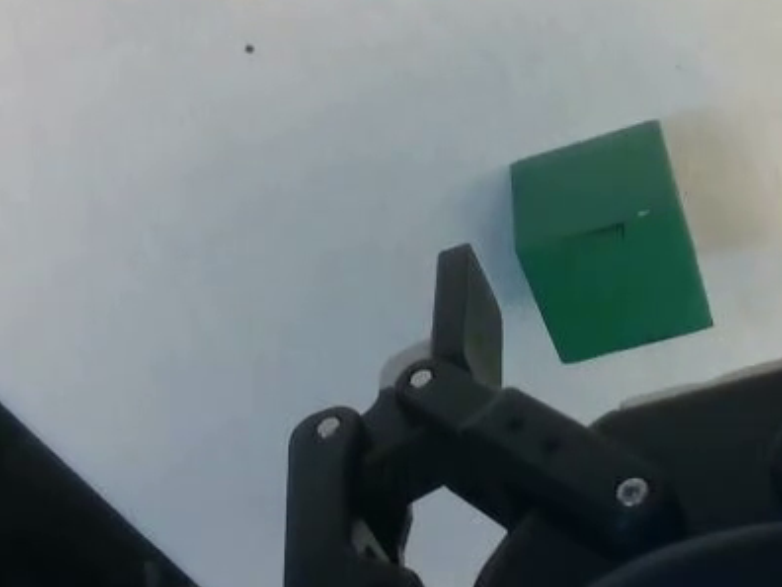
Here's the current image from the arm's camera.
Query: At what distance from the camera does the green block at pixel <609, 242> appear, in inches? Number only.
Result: 13.9
